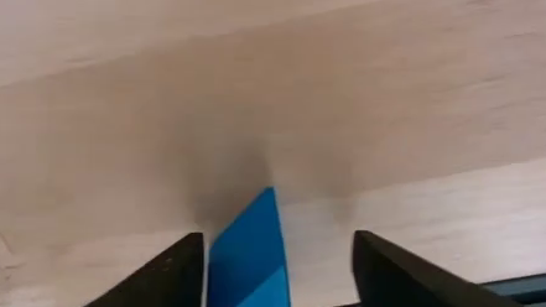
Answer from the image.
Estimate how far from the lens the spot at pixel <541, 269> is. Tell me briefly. Close to 0.126 m.
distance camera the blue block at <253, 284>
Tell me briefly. 0.088 m from the camera.
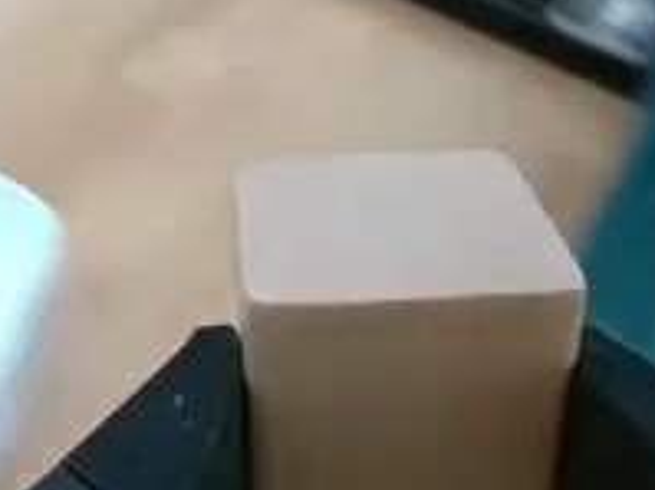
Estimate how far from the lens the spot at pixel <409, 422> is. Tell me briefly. Close to 0.095 m.
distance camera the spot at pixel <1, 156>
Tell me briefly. 0.433 m from the camera.
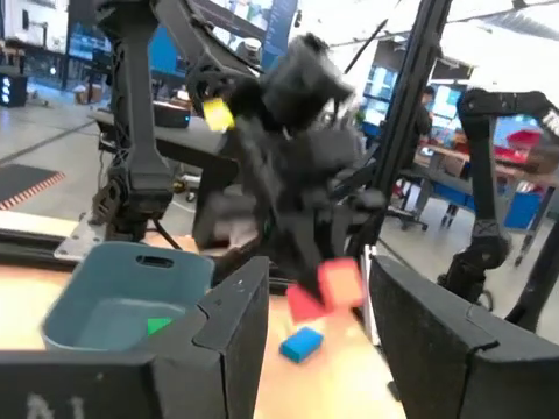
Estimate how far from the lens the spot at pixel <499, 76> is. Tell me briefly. Close to 4.488 m.
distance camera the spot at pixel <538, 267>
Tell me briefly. 2.187 m from the camera.
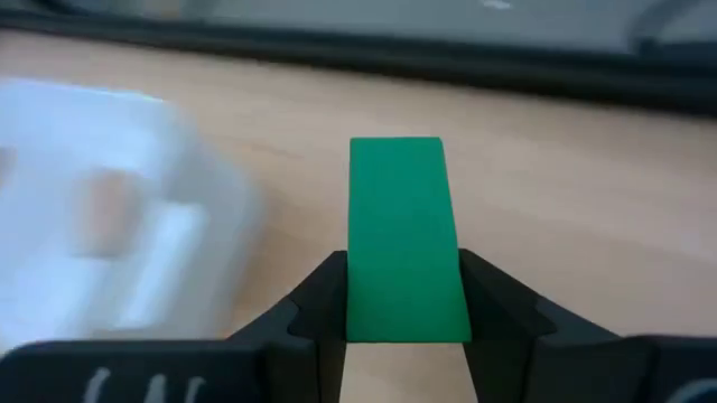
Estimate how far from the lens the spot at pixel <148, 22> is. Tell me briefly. Close to 0.300 m.
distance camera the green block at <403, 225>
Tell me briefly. 0.100 m from the camera.
